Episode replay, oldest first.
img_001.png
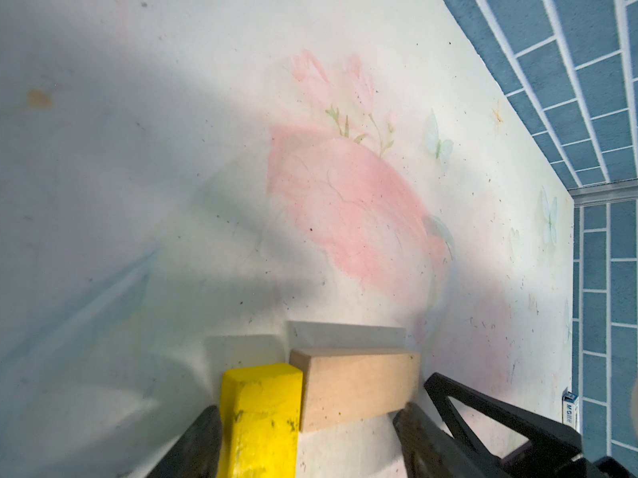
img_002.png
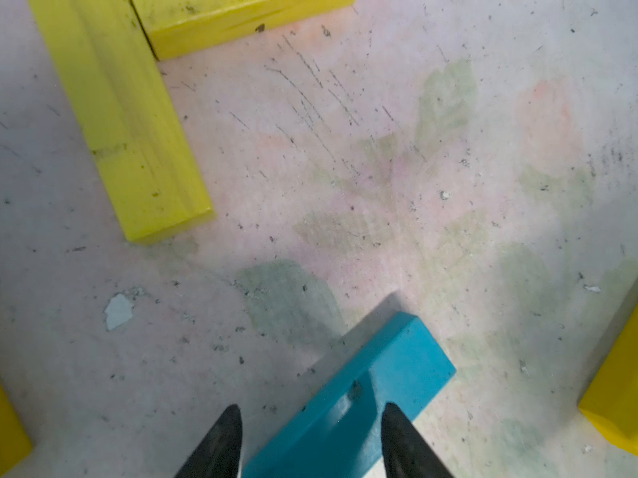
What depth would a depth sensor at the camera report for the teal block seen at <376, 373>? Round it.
about 4 inches
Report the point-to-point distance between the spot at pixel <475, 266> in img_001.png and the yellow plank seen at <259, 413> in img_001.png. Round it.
about 9 inches
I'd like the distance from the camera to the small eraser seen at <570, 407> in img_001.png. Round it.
about 19 inches
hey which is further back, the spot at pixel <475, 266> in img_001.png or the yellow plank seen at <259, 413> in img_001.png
the spot at pixel <475, 266> in img_001.png
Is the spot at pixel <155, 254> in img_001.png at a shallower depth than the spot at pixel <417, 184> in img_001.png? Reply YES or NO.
YES
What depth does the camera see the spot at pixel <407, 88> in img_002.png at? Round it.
about 5 inches
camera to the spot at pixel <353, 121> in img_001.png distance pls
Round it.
about 6 inches
